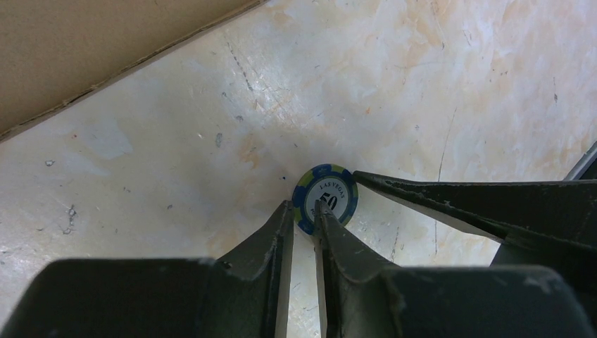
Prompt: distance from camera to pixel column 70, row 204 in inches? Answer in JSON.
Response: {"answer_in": 4.4}

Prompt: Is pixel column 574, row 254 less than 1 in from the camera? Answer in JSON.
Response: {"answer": false}

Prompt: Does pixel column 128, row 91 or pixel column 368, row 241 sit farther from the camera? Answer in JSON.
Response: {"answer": "pixel column 368, row 241"}

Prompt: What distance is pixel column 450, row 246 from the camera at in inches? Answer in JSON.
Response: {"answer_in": 8.8}

